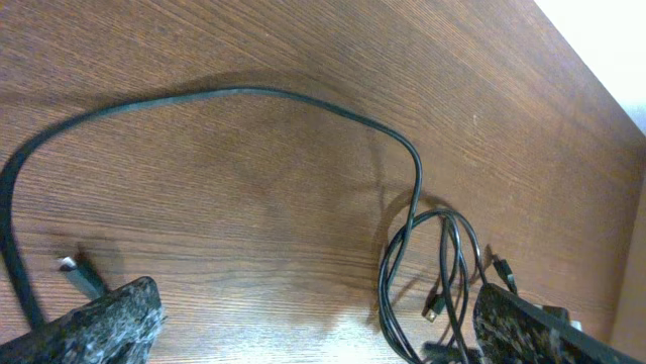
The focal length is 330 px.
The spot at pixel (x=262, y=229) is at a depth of 10.2in.
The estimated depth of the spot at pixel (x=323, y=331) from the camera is 11.8in.
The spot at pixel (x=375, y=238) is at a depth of 12.8in.
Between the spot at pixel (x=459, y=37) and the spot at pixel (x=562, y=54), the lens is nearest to the spot at pixel (x=459, y=37).
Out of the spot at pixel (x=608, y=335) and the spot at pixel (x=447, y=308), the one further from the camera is the spot at pixel (x=608, y=335).
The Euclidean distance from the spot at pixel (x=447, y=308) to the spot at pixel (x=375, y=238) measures 5.8in.
